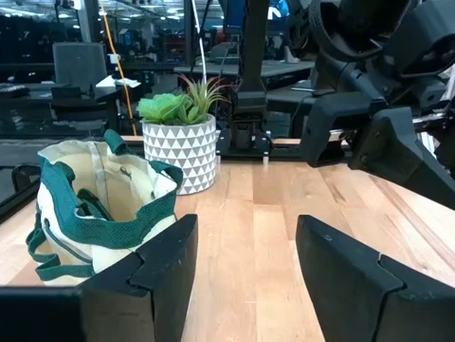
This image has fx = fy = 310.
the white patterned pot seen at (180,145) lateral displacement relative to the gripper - 7.5 centimeters left.
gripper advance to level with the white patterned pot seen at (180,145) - 40.6 centimeters.
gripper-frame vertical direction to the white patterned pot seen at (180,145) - Down.
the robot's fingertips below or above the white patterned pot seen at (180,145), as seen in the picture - Below.
